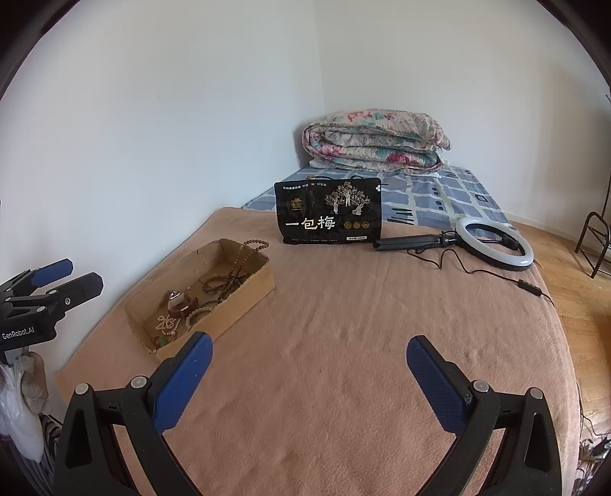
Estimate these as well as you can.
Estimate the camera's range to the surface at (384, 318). Maybe 35.3 centimetres.
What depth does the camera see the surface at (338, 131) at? Depth: 101.6 centimetres.
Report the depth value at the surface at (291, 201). It's about 50.9 centimetres away.
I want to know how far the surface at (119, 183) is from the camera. It's about 40.1 centimetres away.
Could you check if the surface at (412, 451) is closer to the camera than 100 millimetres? No.
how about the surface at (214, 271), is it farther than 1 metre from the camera No.
